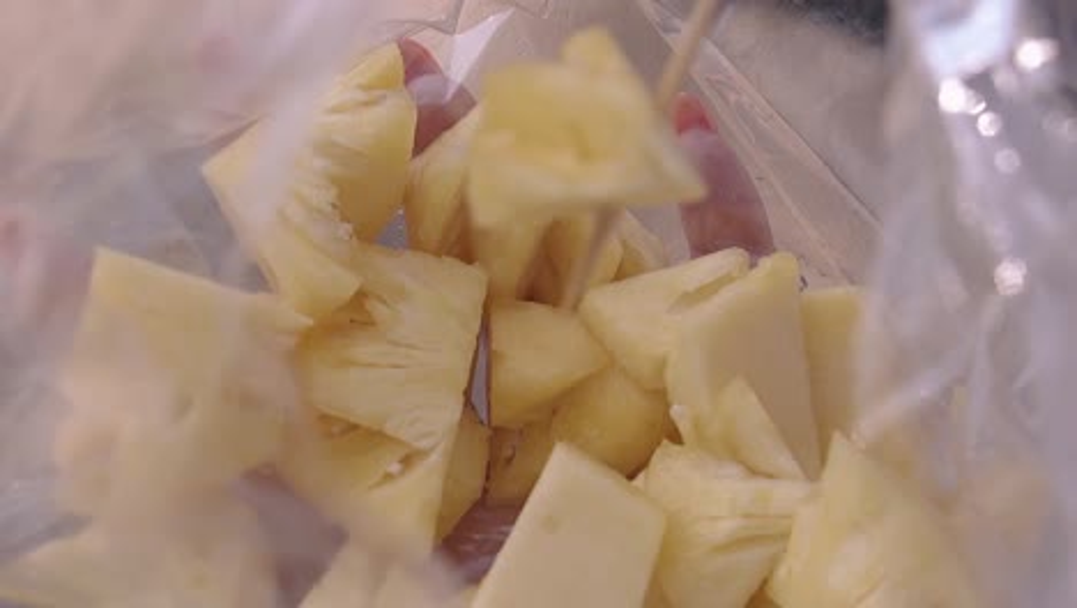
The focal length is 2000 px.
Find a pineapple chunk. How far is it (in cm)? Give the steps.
Position in the image: (323, 185)
Edges: (268, 279), (401, 61)
Span in pixels = √((401 − 268)² + (279 − 61)²) = 255 px
Real span ≈ 4.4 cm
Distance = focal length × real span ÷ span in pixels = 2000 × 4.4 ÷ 255 = 34.5 cm
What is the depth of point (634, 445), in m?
0.36
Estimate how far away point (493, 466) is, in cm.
36.6
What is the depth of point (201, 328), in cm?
32.3
